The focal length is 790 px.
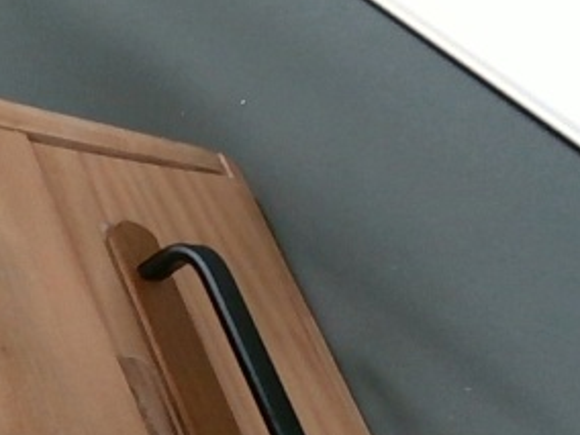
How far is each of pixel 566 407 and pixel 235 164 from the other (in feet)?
0.675

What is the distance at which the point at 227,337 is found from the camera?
0.987 feet

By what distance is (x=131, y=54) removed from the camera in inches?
19.00

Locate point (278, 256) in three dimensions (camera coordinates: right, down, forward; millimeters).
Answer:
(-7, 21, 413)

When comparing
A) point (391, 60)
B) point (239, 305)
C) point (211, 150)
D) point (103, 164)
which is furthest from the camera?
point (211, 150)

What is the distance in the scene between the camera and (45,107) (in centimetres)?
51.6

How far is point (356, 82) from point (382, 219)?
71mm

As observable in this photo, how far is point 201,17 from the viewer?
45.9 cm

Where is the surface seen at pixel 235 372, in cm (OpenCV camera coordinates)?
(-2.2, 6.2, 31.0)

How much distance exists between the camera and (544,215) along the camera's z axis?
0.369 m

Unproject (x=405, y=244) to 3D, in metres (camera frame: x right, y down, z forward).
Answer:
(0.055, 0.014, 0.397)

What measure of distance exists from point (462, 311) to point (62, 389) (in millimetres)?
213

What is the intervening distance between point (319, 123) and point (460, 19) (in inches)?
3.27

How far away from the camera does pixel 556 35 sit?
36.9 cm

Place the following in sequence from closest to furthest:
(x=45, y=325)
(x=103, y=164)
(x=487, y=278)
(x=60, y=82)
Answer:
(x=45, y=325) → (x=103, y=164) → (x=487, y=278) → (x=60, y=82)

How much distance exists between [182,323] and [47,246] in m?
0.064

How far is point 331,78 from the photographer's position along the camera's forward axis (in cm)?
42.0

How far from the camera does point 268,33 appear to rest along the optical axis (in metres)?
0.438

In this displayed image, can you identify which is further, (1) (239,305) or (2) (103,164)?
(2) (103,164)

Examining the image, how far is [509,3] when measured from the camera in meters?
0.379

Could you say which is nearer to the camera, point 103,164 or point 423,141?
point 103,164

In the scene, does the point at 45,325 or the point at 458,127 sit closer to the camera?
the point at 45,325

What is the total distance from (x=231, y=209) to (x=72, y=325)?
158 millimetres
